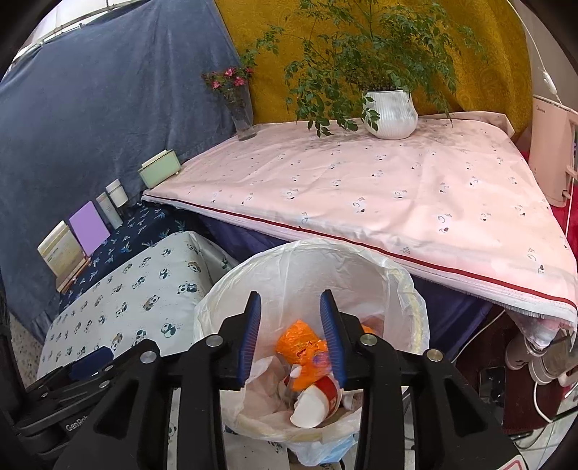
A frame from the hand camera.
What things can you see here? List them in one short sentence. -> I can see a black gripper, a lined bin, a potted plant, pink flowers in a vase, patterned cloths and some cables.
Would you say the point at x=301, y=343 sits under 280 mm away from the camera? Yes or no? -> no
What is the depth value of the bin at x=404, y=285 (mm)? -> 210 mm
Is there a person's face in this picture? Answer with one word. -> No
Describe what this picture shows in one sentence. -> A black two-fingered gripper hangs over a lined container with some orange and white items inside, surrounded by cloth-covered surfaces and a leafy plant in a white pot.
